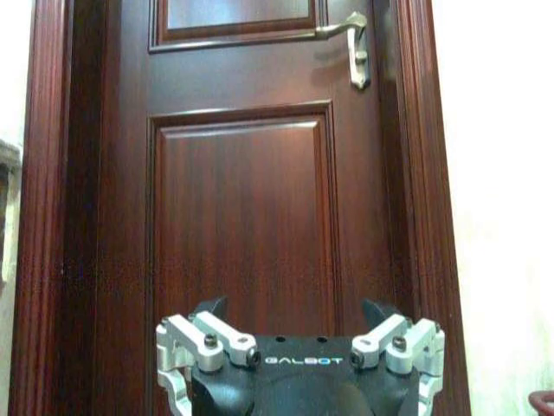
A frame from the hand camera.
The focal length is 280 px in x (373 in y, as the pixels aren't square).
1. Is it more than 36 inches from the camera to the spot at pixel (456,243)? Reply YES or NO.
NO
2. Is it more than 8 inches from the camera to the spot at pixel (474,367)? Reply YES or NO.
YES
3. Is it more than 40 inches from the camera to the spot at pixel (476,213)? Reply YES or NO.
NO
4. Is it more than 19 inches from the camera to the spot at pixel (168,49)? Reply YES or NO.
YES
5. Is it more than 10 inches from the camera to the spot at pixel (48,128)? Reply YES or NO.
YES
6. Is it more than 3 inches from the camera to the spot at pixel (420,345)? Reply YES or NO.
YES
